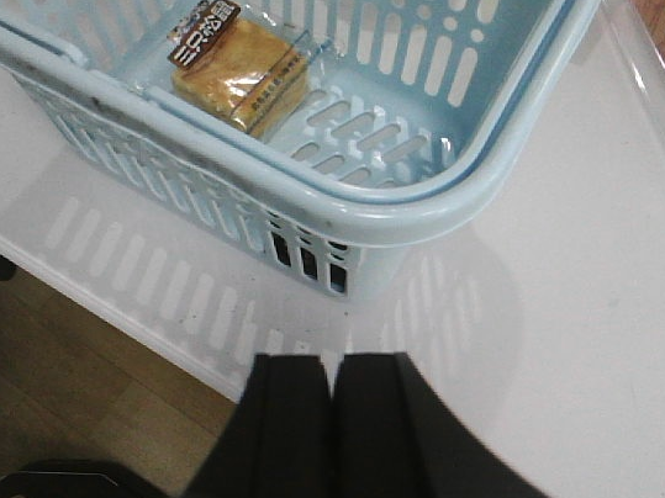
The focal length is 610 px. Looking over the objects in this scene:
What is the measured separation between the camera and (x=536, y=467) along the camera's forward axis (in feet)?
1.20

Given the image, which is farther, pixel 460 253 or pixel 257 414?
pixel 460 253

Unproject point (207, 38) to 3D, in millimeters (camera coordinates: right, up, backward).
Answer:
(-87, 147, -422)

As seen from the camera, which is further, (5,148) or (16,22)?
(5,148)

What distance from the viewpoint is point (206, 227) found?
40.9cm

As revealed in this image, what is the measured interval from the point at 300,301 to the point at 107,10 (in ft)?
0.80

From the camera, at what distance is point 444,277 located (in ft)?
1.36

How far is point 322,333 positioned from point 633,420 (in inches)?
7.71

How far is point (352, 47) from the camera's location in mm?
448

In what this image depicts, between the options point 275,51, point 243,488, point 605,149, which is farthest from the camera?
point 605,149

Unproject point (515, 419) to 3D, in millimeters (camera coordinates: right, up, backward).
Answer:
(111, -104, -376)

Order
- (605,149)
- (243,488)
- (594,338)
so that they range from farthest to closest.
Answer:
(605,149) > (594,338) > (243,488)

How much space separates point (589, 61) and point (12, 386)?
1119 mm

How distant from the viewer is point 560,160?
1.500ft

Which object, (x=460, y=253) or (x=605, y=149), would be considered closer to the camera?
(x=460, y=253)

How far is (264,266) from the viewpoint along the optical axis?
1.354ft

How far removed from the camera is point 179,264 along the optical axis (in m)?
0.41

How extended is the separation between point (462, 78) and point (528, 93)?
0.17m

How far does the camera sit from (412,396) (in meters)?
0.10

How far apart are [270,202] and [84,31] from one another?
260mm

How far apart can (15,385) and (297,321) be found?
97.0 centimetres

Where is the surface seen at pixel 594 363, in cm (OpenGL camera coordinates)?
(16.5, -7.2, -39.2)

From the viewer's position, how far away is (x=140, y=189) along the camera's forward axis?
0.42 meters
